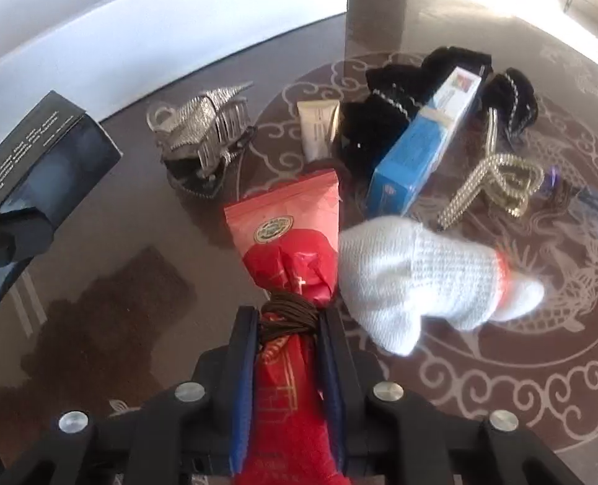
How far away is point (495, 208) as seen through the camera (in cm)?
23.4

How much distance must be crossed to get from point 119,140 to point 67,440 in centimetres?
27.2

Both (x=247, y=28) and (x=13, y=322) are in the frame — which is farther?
(x=247, y=28)

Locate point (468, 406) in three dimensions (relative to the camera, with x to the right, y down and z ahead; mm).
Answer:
(88, 86, 171)

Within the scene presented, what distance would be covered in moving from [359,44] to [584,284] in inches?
11.69

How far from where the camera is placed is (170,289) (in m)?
0.211

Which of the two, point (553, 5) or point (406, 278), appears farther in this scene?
point (553, 5)

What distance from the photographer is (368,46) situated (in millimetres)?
341

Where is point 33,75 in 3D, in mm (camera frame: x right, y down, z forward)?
(-200, -124, 216)

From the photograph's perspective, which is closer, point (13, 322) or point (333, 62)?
point (13, 322)

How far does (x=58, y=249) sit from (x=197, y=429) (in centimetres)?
21.5

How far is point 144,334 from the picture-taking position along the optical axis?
0.196m

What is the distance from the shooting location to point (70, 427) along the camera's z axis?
0.061 m

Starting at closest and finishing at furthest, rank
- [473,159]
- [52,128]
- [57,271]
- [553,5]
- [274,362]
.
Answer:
[274,362]
[52,128]
[57,271]
[473,159]
[553,5]

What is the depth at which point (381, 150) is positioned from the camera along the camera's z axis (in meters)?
0.227

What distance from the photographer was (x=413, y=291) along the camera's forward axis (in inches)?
6.40

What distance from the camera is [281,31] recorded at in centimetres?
34.5

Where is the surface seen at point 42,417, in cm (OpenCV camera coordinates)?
(-14.6, 10.4, 16.7)

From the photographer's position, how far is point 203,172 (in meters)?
0.228

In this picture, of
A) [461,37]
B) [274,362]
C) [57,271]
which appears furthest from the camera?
[461,37]

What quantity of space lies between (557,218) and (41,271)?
363 millimetres

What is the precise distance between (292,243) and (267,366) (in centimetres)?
3.9

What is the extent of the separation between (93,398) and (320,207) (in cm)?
16.2
